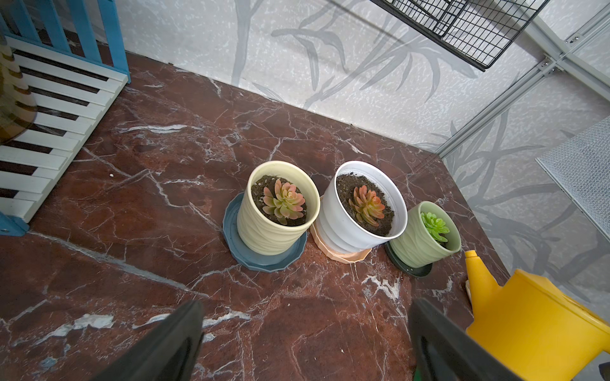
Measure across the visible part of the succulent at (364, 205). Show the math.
Real span ≈ 5.8 cm
Edge pixels: (353, 198), (383, 216)
Span in the image = √((383 − 353)² + (216 − 198)²) = 35 px
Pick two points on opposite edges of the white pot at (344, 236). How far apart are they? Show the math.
Real span ≈ 14.6 cm
Edge pixels: (341, 253), (384, 174)
Span in the image = √((384 − 341)² + (253 − 174)²) = 90 px
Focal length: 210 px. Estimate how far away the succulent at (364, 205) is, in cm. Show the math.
Depth = focal length × real span ÷ span in the image = 210 × 5.8 ÷ 35 = 34.8 cm
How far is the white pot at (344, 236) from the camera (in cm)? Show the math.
Depth = focal length × real span ÷ span in the image = 210 × 14.6 ÷ 90 = 34.1 cm
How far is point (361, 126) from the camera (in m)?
0.72
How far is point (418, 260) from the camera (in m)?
0.42
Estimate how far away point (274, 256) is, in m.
0.33
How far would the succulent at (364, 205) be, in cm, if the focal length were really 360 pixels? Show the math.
Depth = focal length × real span ÷ span in the image = 360 × 5.8 ÷ 35 = 59.7 cm
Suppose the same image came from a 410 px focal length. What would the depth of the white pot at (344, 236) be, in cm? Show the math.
Depth = focal length × real span ÷ span in the image = 410 × 14.6 ÷ 90 = 66.5 cm
